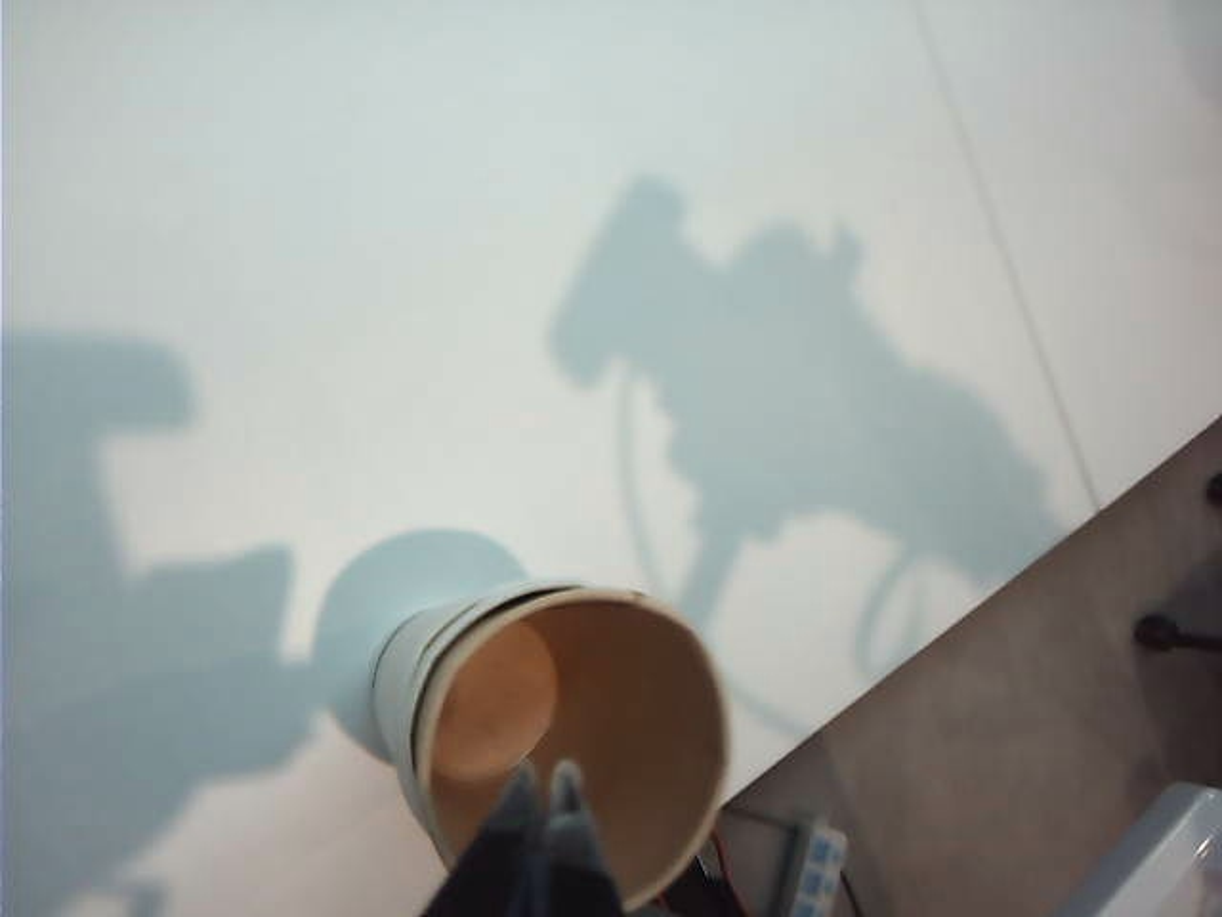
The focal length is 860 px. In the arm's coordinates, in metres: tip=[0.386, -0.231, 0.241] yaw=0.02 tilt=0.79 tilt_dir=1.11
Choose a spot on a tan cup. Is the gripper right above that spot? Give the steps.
Tan cup: at (541, 673)
Spot straight below the gripper: (319, 674)
Error right in the picture ≈ 0.068 m
Error up in the picture ≈ 0.001 m
Picture right, in the arm's axes = (cos(yaw), sin(yaw)) = (cos(0.02), sin(0.02)) = (1.000, 0.020)
Picture up, in the arm's axes = (-sin(yaw), cos(yaw)) = (-0.020, 1.000)
Move = error right × picture right + error up × picture up = 0.068 × (1.000, 0.020) + 0.001 × (-0.020, 1.000) = (0.068, 0.002) m
Goal = tip + move = (0.386, -0.231) + (0.068, 0.002) = (0.454, -0.229) m
Length of the move = √(0.068² + 0.002²) = 0.068 m
Lined up (within 0.02 m)? 0.068 ≥ 0.02, so no
